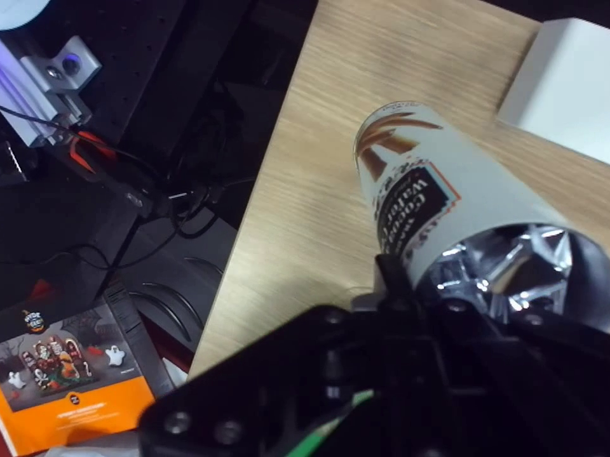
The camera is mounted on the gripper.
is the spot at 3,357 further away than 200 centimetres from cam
No.
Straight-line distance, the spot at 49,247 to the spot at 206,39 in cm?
27.9
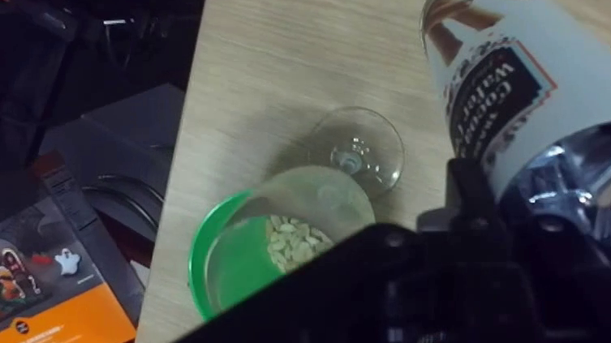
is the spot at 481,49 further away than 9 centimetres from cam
Yes.
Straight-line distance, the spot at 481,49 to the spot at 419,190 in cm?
30.0
